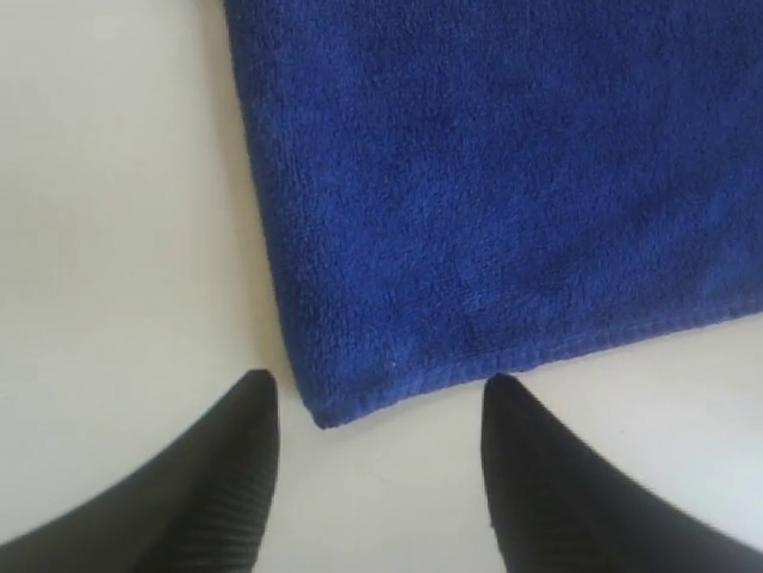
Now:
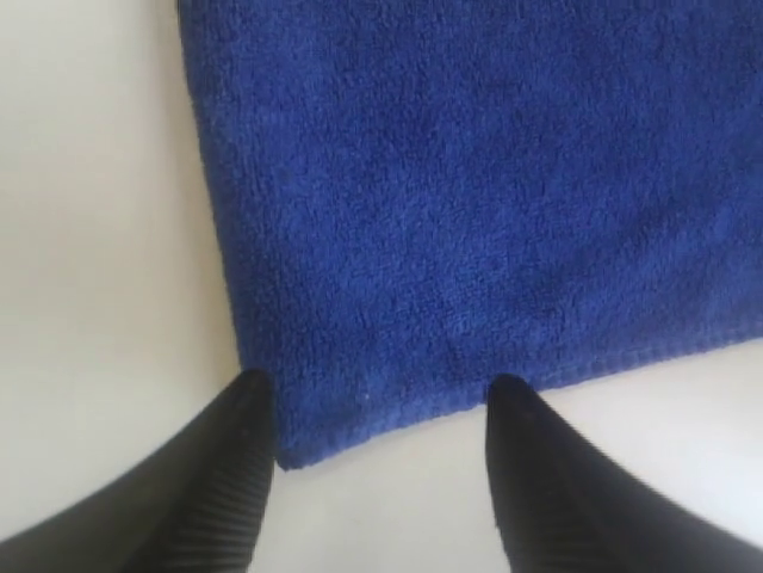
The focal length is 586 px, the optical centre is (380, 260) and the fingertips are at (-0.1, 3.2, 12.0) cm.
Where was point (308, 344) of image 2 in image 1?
[343, 317]
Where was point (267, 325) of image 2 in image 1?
[307, 300]
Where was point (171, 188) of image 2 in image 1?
[221, 179]
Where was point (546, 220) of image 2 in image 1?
[554, 206]
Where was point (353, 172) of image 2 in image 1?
[380, 164]
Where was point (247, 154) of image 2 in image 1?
[289, 149]
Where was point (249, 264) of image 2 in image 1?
[291, 246]
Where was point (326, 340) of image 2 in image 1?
[357, 314]
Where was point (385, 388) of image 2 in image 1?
[410, 357]
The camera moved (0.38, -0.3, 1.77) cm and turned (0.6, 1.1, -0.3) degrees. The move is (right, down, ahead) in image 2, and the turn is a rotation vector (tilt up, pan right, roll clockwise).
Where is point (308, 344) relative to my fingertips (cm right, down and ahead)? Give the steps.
In image 1: (343, 317)
Lens distortion: small
Corrected for the turn = (343, 317) rotated by (-0.6, -1.1, 0.3) degrees = (331, 323)
Shift in x = 331 - 308 = 23 px
Pixels from centre = 331 - 380 = -49 px
Depth = (focal length × move right - pixels from centre × move ahead) / shift = (586 × 0.38 - (-49) × 1.77) / 23 = (222.68 - (-86.73)) / 23 = 309.41 / 23 = 13.5 cm
Right of the camera = (x - centre x) × depth / focal length = (308 - 380) × 13.5 / 586 = -1.7 cm
Down from the camera = (y - centre y) × depth / focal length = (344 - 260) × 13.5 / 586 = 1.9 cm
Offset = (right, down, depth) - fingertips = (-1.7, 1.9, 13.5) - (-0.1, 3.2, 12.0) = (-1.6, -1.3, 1.5) cm
Would the fingertips close on that exact spot? no
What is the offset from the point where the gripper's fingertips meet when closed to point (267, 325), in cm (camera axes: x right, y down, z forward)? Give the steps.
In image 1: (307, 300)
Lens distortion: small
Corrected for the turn = (307, 300) rotated by (-0.6, -1.1, 0.3) degrees = (295, 306)
Shift in x = 295 - 267 = 28 px
Pixels from centre = 295 - 380 = -85 px
Depth = (focal length × move right - pixels from centre × move ahead) / shift = (586 × 0.38 - (-85) × 1.77) / 28 = (222.68 - (-150.45)) / 28 = 373.13 / 28 = 13.3 cm
Right of the camera = (x - centre x) × depth / focal length = (267 - 380) × 13.3 / 586 = -2.6 cm
Down from the camera = (y - centre y) × depth / focal length = (325 - 260) × 13.3 / 586 = 1.5 cm
Offset = (right, down, depth) - fingertips = (-2.6, 1.5, 13.3) - (-0.1, 3.2, 12.0) = (-2.5, -1.7, 1.3) cm
Would the fingertips close on that exact spot? no
